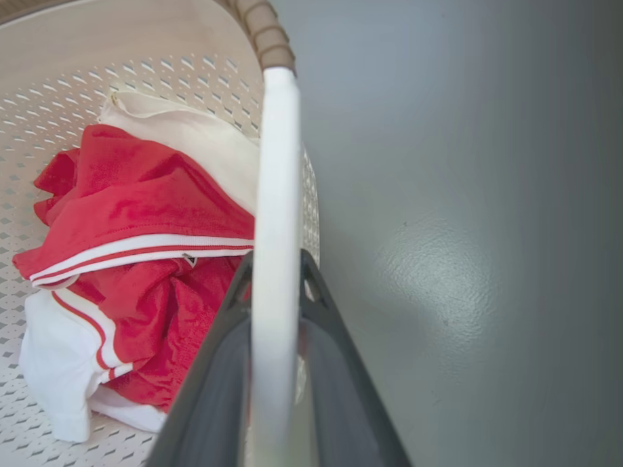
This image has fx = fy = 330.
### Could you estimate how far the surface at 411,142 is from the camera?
25.0 centimetres

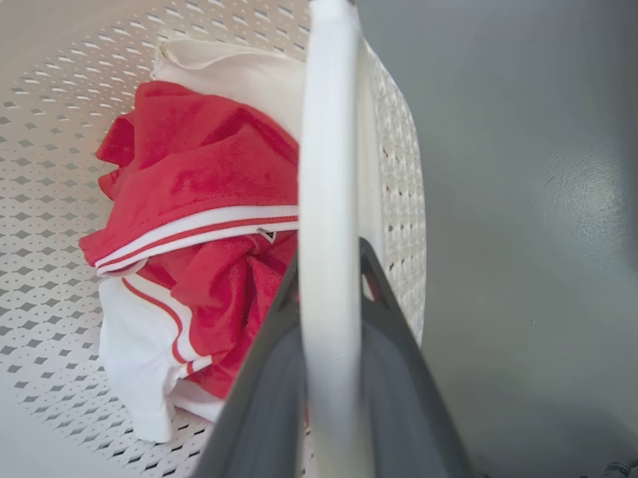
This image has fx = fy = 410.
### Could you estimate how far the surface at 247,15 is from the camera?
18.9 centimetres

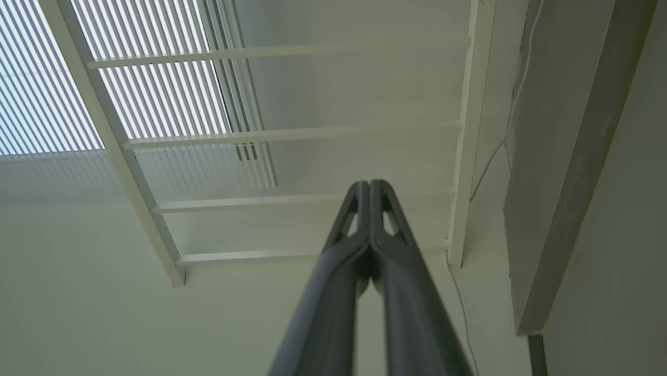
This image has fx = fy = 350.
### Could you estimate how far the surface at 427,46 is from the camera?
67.0 centimetres

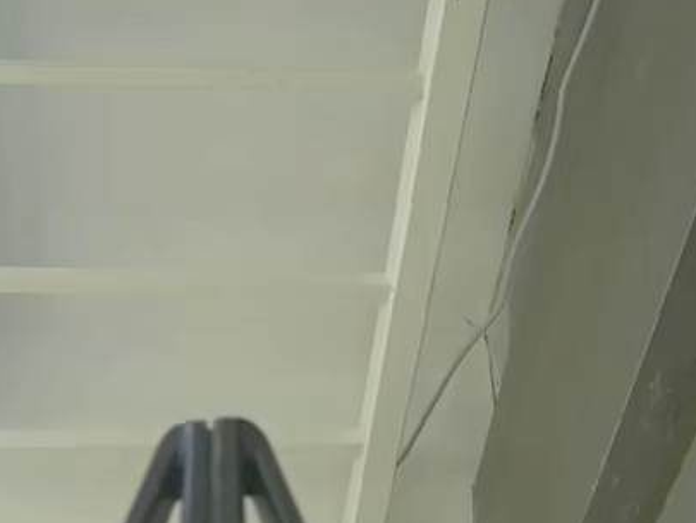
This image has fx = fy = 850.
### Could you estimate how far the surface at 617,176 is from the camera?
80.8 centimetres

